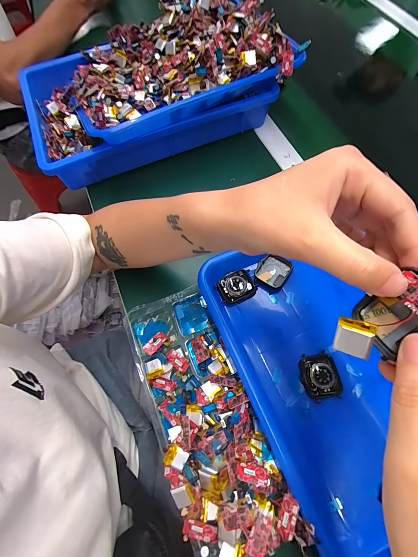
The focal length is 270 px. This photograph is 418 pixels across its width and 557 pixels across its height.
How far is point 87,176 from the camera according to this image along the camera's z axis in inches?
16.69

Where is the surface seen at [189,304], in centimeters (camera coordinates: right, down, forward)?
(-2.5, 3.3, 34.6)

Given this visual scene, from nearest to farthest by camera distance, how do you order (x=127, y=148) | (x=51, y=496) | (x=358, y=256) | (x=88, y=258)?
1. (x=358, y=256)
2. (x=51, y=496)
3. (x=88, y=258)
4. (x=127, y=148)

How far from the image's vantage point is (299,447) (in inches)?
10.56

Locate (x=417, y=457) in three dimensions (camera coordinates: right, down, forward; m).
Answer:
(0.083, 0.071, 0.108)

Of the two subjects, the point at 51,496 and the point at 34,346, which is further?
the point at 34,346

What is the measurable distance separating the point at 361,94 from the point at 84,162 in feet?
4.739

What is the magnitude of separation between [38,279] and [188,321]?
16.6 cm

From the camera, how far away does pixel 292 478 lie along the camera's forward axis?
0.261 metres

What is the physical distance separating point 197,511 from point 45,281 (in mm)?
258

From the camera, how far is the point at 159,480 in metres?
0.403

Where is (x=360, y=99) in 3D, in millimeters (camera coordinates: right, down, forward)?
(729, -858, 1305)

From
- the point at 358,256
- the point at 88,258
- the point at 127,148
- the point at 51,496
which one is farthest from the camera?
the point at 127,148

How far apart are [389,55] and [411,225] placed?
1394 mm

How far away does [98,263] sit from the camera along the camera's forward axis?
31.7 centimetres

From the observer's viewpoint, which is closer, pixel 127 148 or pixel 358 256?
pixel 358 256

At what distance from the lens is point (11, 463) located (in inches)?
8.06

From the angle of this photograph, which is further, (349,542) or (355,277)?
(349,542)

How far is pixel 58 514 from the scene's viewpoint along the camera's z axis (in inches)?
8.58

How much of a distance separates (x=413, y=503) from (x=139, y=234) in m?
0.238

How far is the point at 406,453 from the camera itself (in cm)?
11.1

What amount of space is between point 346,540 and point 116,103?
592 mm

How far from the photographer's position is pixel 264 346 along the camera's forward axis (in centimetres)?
31.6
